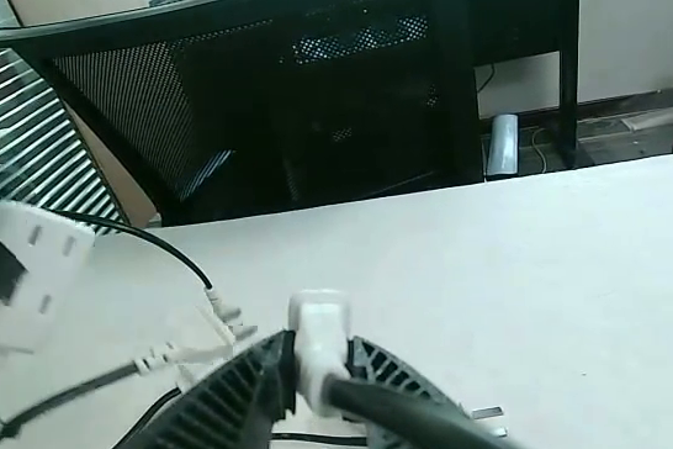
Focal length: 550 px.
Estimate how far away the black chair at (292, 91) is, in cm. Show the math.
True size ≈ 43.4 cm
Edge pixels: (85, 122), (473, 64)
Size in the image = √((473 − 85)² + (122 − 64)²) = 392 px
Distance from the camera = focal length × true size / size in the image = 550 × 43.4 / 392 = 60.9 cm
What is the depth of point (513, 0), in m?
1.454
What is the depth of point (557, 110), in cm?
200.4
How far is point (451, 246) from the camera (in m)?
0.413
